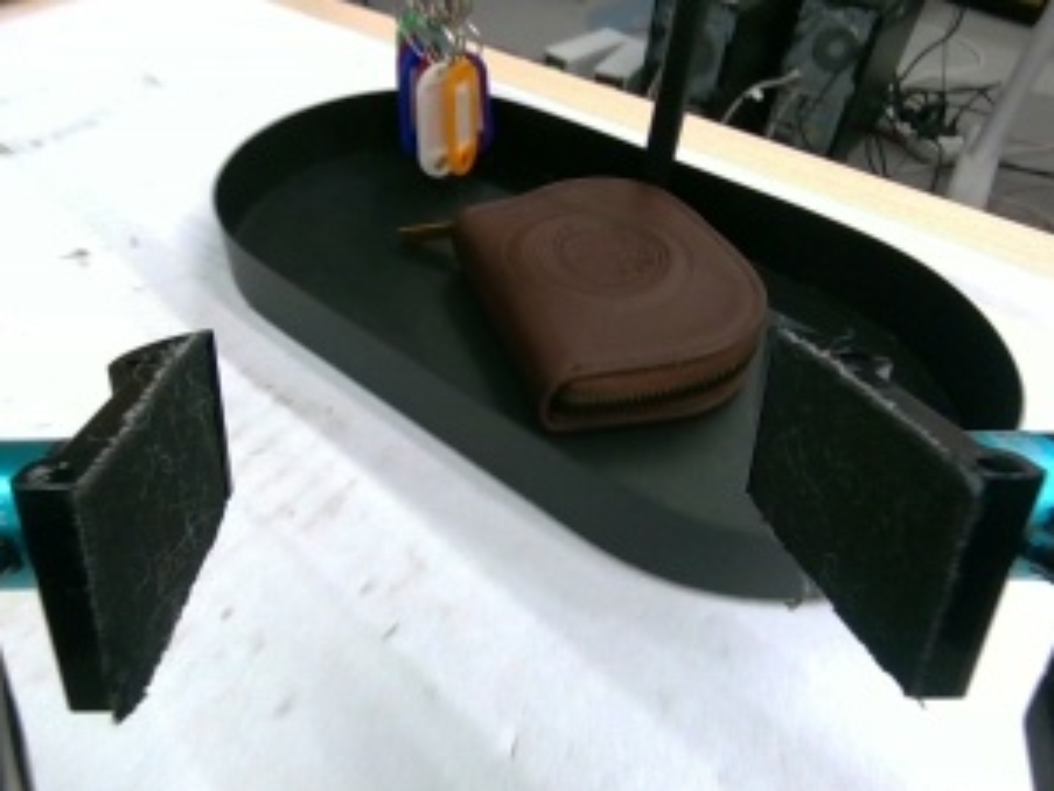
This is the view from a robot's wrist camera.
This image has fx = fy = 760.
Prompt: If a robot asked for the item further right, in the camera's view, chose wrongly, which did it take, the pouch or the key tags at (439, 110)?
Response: The key tags

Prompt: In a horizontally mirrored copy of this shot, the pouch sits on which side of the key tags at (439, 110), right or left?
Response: Left

